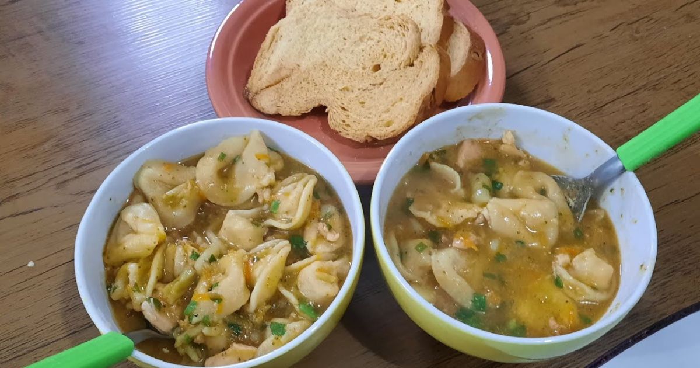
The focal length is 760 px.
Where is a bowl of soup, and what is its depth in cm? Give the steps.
Location: (508, 234)
Edges: (381, 171), (639, 297)
Size in the image = sqrt((639 - 381)^2 + (297 - 171)^2) = 287 px
True size: about 14.0 cm
Distance from the camera = focal length * true size / size in the image = 760 * 14.0 / 287 = 37.1 cm
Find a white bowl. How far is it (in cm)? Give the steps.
Location: (553, 152)
Edges: (391, 150), (645, 287)
Size in the image = sqrt((645 - 391)^2 + (287 - 150)^2) = 289 px
True size: about 14.0 cm
Distance from the camera = focal length * true size / size in the image = 760 * 14.0 / 289 = 36.8 cm
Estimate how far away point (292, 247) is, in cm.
37.6
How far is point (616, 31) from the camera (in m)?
0.52
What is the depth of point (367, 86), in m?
0.48
